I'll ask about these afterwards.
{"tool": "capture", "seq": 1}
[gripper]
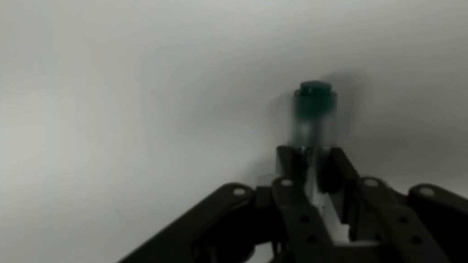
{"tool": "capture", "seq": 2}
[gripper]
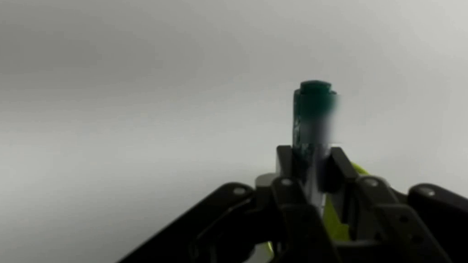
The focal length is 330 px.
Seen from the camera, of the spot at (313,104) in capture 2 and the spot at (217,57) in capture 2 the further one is the spot at (217,57) in capture 2.
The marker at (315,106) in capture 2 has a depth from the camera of 5.7in.
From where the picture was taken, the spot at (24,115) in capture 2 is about 12.5in away.
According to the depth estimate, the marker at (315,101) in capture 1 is 5.8in from the camera.
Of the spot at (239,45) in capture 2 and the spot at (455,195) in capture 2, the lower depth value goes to the spot at (455,195) in capture 2.
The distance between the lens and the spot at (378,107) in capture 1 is 6.4in.
